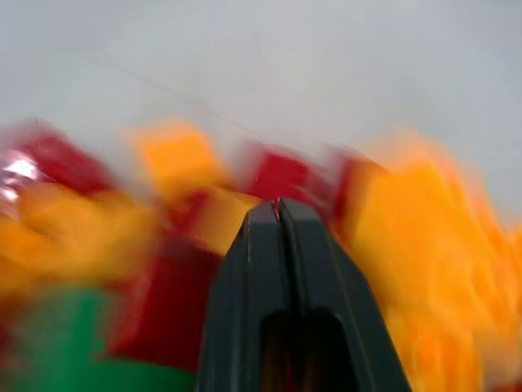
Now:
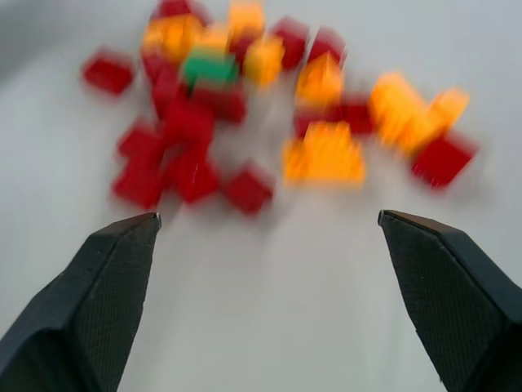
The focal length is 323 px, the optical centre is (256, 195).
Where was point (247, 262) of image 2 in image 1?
out of view
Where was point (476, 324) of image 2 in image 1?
on the gripper
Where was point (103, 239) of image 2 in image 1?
on the gripper
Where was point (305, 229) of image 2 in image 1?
out of view
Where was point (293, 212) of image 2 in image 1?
out of view
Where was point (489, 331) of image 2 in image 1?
on the gripper
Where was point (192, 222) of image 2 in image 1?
out of view
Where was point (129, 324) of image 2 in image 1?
on the gripper
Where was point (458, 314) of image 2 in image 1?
on the gripper
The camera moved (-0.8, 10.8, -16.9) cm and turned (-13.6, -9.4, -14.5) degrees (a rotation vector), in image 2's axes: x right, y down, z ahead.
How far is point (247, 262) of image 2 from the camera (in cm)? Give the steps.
Same point in image 1: out of view, so can't triangulate
Depth by eye ≈ 20.7 cm
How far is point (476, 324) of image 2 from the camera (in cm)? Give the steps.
Same point in image 1: it moves with the camera, so can't triangulate
Depth by eye ≈ 6.1 cm
